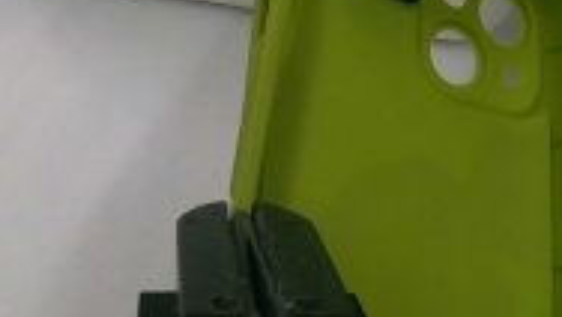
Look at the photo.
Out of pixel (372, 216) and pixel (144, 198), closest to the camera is pixel (372, 216).
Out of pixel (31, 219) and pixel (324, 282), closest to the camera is pixel (324, 282).
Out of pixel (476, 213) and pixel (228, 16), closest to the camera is pixel (476, 213).
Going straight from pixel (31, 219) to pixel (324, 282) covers 7.9 inches.
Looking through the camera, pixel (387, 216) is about 4.6 inches away.
